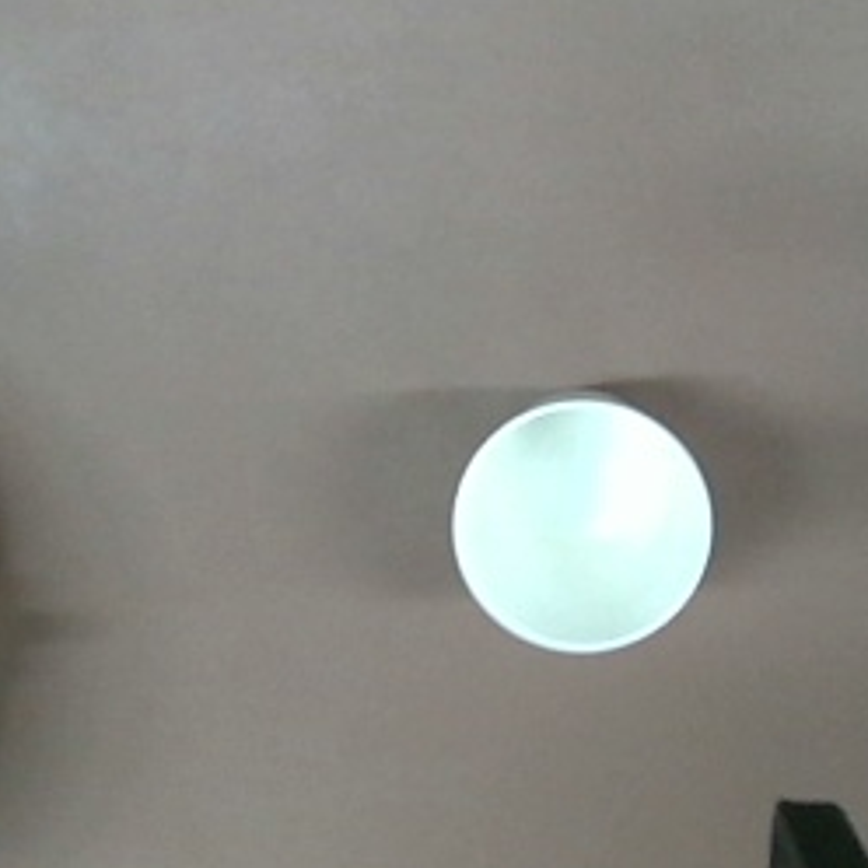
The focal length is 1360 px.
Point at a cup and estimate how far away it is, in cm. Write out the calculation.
Pixel: (582, 526)
Endpoints: (491, 435), (674, 618)
Span in pixels = sqrt((674 - 491)^2 + (618 - 435)^2) = 259 px
Real span: about 7.8 cm
Distance from the camera = focal length * real span / span in pixels = 1360 * 7.8 / 259 = 41.0 cm
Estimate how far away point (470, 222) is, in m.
0.48
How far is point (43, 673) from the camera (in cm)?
51.6
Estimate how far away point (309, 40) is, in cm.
47.3
